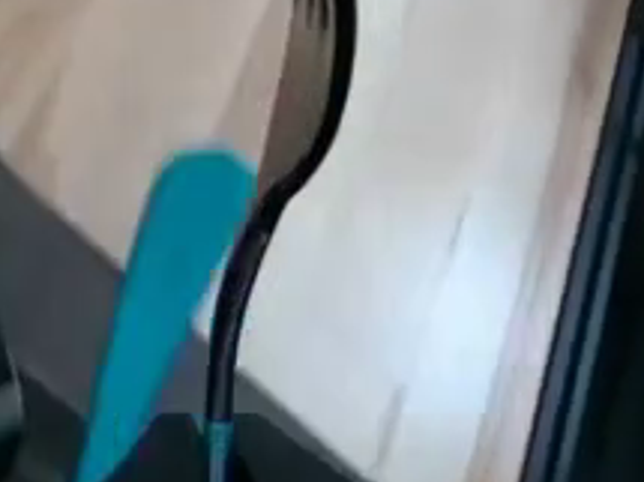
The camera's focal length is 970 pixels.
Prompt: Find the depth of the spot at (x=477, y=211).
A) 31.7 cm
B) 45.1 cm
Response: A)

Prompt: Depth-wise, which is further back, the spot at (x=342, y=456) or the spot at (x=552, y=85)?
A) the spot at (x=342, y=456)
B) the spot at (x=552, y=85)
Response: B)

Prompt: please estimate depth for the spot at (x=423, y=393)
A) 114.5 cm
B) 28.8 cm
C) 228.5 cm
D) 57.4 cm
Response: B)

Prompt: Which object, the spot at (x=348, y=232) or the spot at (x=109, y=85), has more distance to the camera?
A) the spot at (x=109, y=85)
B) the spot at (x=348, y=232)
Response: B)

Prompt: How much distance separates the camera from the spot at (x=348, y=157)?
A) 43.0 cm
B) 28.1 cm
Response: B)

